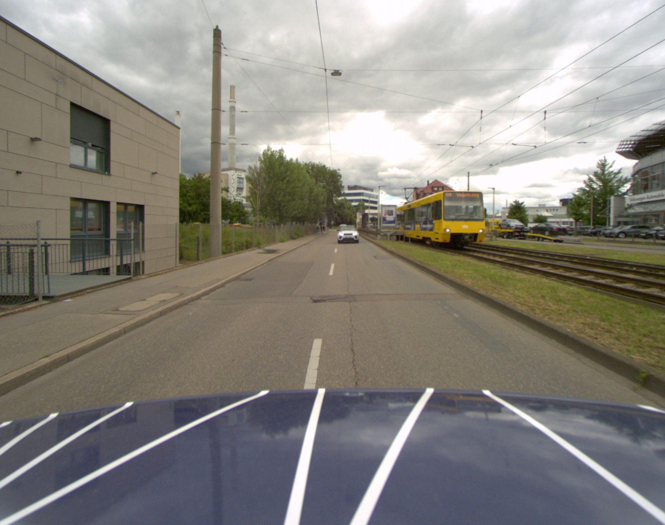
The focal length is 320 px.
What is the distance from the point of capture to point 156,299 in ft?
24.7

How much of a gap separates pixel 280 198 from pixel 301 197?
7.59m

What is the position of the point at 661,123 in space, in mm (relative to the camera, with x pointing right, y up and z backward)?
(34956, 14880, -33929)

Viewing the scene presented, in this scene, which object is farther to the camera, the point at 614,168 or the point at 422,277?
the point at 614,168

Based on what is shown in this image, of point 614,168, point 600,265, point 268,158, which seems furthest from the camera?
point 614,168

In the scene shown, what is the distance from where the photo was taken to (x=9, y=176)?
8778 mm

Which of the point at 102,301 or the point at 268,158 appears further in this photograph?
the point at 268,158

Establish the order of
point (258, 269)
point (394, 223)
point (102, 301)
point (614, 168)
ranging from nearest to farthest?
point (102, 301) → point (258, 269) → point (394, 223) → point (614, 168)

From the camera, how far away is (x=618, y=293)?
8720 mm

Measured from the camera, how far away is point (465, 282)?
8.99 metres

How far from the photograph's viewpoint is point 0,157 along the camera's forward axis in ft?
27.7

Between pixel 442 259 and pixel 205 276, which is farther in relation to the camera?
pixel 442 259

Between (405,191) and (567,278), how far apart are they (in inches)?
947

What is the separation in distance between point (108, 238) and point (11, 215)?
409 centimetres

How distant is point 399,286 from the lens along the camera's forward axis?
9003 millimetres

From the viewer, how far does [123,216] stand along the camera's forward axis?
14.1 meters

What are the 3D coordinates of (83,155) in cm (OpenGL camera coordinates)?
(-954, 408, -1154)

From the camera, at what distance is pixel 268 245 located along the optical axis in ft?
80.9

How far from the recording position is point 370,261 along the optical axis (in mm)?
15511

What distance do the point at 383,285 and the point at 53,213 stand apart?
1110cm

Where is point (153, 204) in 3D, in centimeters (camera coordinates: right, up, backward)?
(-927, 299, -1601)

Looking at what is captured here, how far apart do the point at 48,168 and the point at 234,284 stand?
7.35m

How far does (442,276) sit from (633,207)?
55.8 meters
